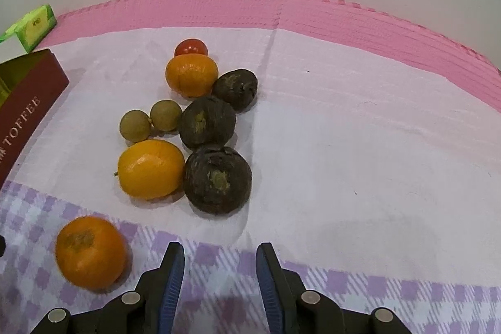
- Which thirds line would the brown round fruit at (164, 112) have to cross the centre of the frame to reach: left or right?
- Right.
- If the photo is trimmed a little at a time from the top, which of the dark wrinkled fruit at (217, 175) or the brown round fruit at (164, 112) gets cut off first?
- The brown round fruit.
